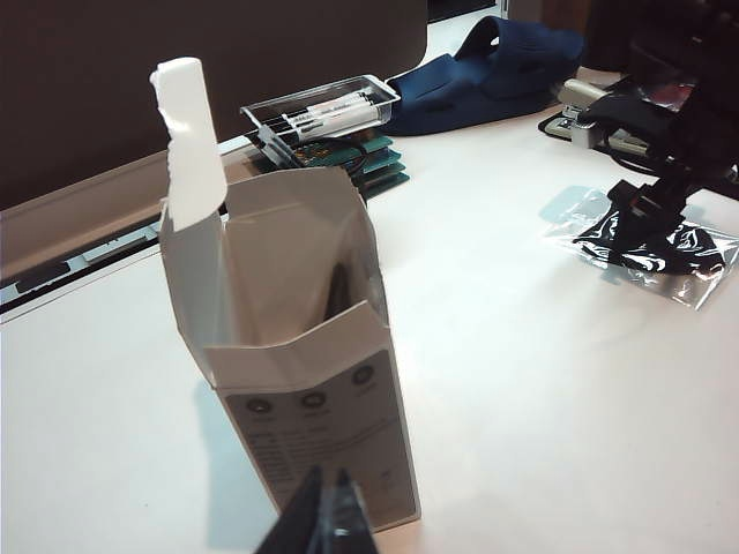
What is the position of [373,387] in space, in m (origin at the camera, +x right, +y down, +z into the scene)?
(-0.003, 0.049, 0.234)

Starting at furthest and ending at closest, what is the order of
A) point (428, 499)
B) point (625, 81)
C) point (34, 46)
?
point (625, 81) → point (34, 46) → point (428, 499)

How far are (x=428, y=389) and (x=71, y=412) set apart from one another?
285 mm

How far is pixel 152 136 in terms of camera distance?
0.655m

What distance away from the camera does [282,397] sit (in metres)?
0.218

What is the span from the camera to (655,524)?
1.040 feet

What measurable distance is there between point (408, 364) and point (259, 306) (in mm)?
142

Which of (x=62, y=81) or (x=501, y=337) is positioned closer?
(x=501, y=337)

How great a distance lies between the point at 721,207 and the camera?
552mm

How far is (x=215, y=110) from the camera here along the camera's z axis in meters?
0.688

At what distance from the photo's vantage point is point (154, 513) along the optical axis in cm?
35.0

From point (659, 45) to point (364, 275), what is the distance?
0.295 meters

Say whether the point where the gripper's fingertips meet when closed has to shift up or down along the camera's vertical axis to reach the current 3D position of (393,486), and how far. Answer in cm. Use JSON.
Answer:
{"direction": "down", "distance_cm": 7.8}

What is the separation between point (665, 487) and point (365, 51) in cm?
69.0

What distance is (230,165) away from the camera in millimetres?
706

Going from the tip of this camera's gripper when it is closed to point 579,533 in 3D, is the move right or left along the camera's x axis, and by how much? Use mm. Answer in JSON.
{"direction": "right", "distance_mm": 129}

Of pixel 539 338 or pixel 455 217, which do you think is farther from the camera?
pixel 455 217

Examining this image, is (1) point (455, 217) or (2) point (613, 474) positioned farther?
(1) point (455, 217)

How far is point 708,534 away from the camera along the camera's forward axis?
0.310 m

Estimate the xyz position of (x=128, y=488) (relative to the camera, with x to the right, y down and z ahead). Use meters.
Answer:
(-0.173, 0.146, 0.364)

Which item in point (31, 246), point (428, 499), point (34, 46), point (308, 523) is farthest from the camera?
point (31, 246)

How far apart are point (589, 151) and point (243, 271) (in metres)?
0.510

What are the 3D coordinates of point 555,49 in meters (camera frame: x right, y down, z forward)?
(0.240, -0.312, 0.716)

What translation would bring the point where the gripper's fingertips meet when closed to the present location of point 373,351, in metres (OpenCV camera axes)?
(0.007, -0.007, 0.127)

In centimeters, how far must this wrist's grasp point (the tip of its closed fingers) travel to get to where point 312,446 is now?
15.9

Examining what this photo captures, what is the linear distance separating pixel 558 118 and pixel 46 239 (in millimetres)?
652

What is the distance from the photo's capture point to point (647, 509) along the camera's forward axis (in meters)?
0.325
